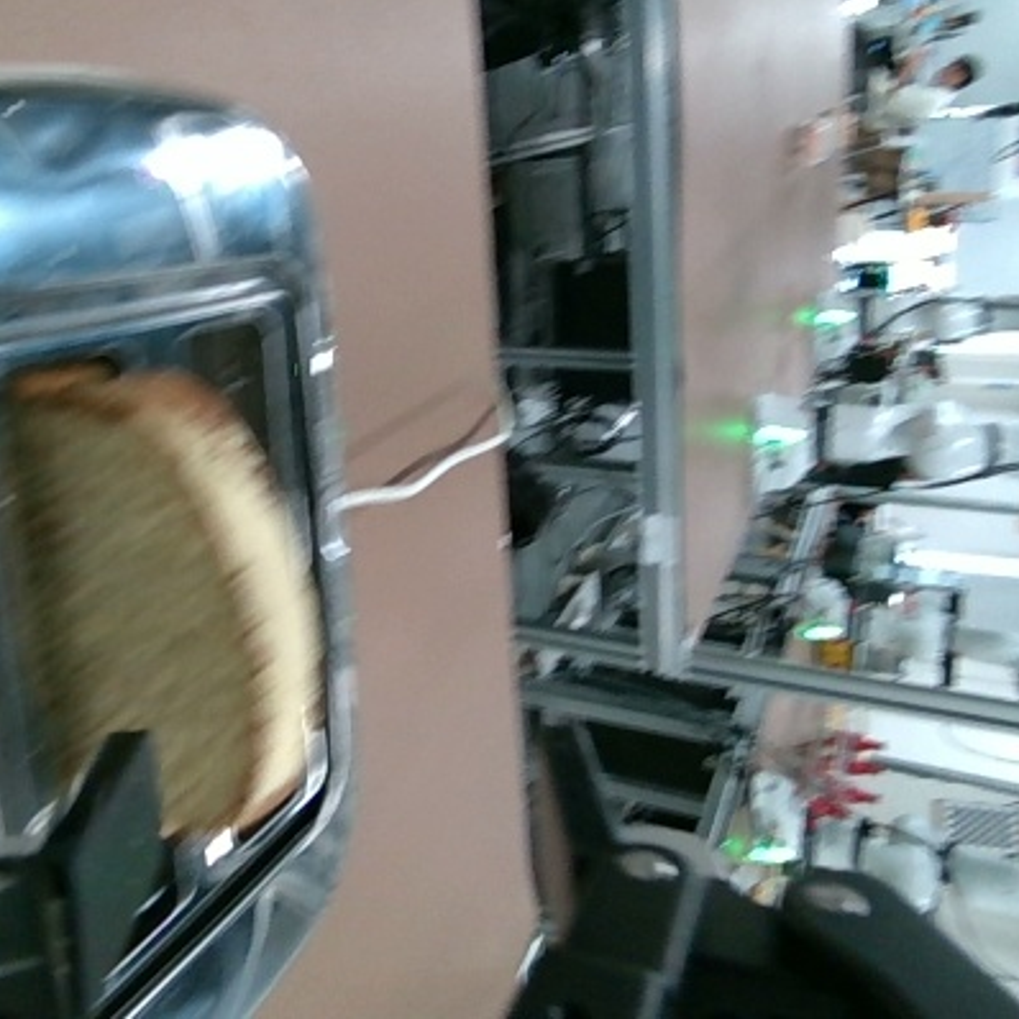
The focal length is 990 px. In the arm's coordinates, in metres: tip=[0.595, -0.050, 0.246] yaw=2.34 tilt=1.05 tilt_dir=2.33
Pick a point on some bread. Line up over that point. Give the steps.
Bread: at (170, 628)
Where the gripper would land: (41, 684)
Gap right in the picture ≈ 0.013 m
Gap up in the picture ≈ 0.011 m
Picture right, in the arm's axes = (cos(yaw), sin(yaw)) = (cos(2.34), sin(2.34)) = (-0.696, 0.718)
Picture up, in the arm's axes = (-sin(yaw), cos(yaw)) = (-0.718, -0.696)
Move = gap right * picture right + gap up * picture up = 0.013 * (-0.696, 0.718) + 0.011 * (-0.718, -0.696) = (-0.017, 0.002) m
Target = tip + move = (0.595, -0.050) + (-0.017, 0.002) = (0.578, -0.048) m
Distance to move = sqrt((-0.017)^2 + 0.002^2) = 0.017 m
Lined up already (within 0.02 m)? 0.017 < 0.02, so yes
